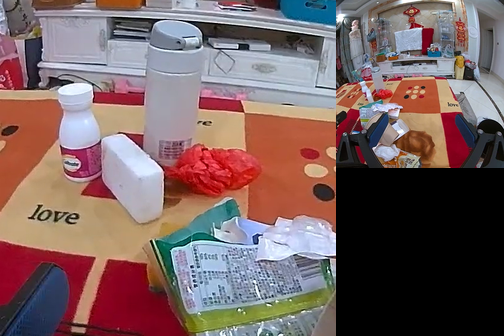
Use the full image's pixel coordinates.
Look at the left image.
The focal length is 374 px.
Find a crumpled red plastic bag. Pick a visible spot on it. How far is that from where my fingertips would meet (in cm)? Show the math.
Where the fingertips would meet: at (223, 264), depth ~ 13.1 cm
Crumpled red plastic bag: at (214, 168), depth ~ 39.0 cm
Ahead = object depth - fingertip depth = 39.0 - 13.1 = 25.9 cm
Right of the fingertips ~ -1.0 cm
Down from the fingertips ~ -3.3 cm
Distance = sqrt(ahead**2 + right**2 + down**2) = sqrt(25.9**2 + (-1.0)**2 + (-3.3)**2) = 26.1 cm
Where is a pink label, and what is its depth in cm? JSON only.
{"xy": [82, 163], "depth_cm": 39.8}
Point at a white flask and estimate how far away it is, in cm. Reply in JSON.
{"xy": [172, 96], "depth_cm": 39.8}
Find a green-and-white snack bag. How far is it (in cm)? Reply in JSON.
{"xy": [254, 292], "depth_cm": 23.2}
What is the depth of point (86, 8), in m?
1.659
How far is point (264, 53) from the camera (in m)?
1.779
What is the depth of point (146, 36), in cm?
182.0
